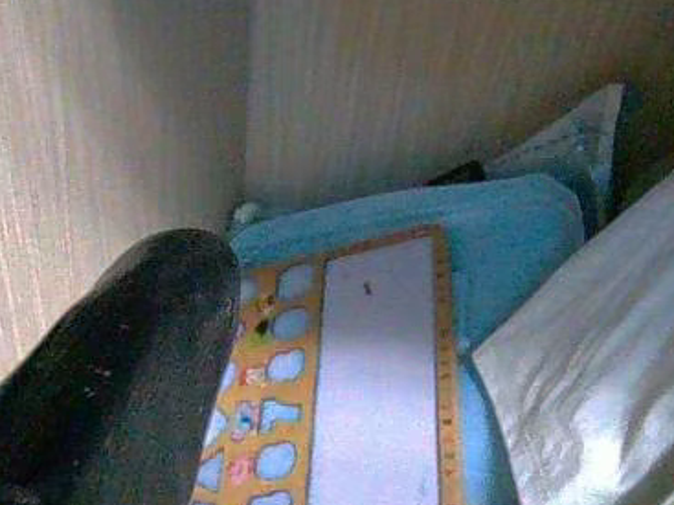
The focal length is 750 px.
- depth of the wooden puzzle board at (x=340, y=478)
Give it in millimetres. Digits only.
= 476
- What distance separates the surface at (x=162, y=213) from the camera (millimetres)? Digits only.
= 485
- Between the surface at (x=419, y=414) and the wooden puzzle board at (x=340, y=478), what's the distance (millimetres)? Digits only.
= 63
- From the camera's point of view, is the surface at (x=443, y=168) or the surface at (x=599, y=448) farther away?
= surface at (x=443, y=168)
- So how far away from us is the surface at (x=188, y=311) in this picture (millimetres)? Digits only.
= 85
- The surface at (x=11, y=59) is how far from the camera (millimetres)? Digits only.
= 294
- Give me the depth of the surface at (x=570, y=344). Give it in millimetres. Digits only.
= 447
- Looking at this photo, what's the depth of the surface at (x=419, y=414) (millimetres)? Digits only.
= 478
